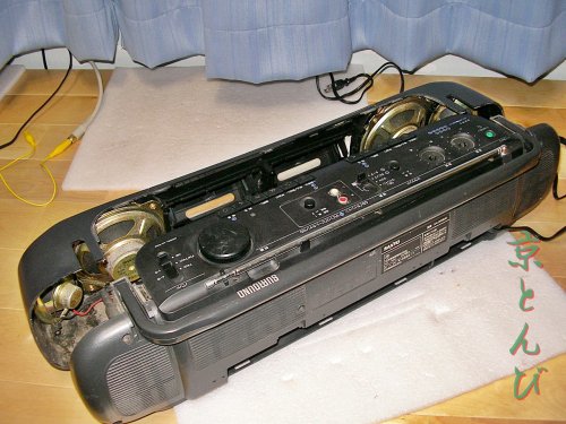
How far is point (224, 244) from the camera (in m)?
0.592
